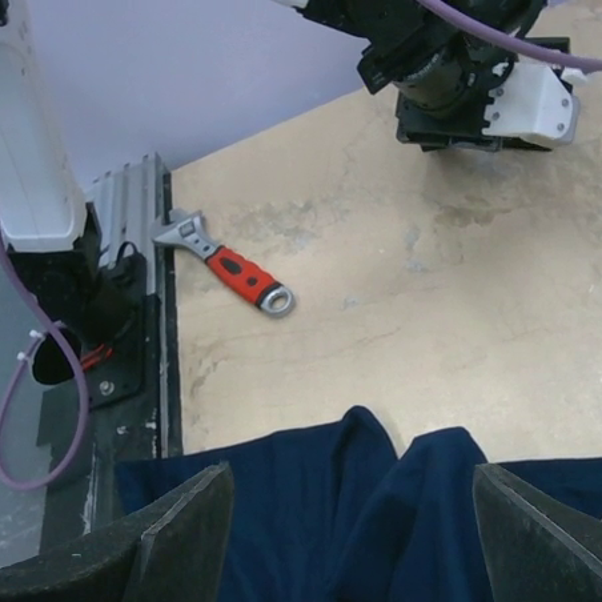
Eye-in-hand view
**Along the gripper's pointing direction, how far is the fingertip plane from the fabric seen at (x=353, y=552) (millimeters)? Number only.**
84

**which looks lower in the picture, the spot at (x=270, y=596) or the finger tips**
the spot at (x=270, y=596)

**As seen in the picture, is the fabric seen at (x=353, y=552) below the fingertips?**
yes

